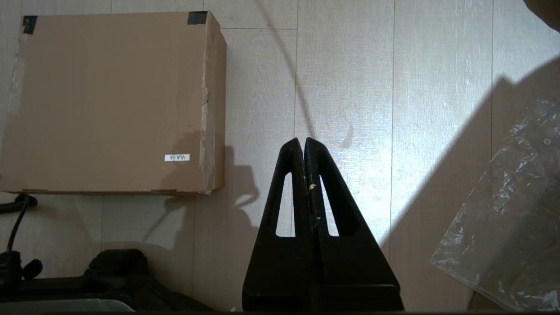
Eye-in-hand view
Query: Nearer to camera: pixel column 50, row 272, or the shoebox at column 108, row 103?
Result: the shoebox at column 108, row 103
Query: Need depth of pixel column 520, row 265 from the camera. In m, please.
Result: approximately 0.579 meters
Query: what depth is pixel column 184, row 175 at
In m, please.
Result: approximately 0.456 meters
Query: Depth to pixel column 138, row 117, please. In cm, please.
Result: approximately 47.3 centimeters
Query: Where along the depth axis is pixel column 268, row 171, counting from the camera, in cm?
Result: approximately 60.0 centimeters
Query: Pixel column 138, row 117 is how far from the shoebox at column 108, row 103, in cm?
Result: approximately 5.8 centimeters
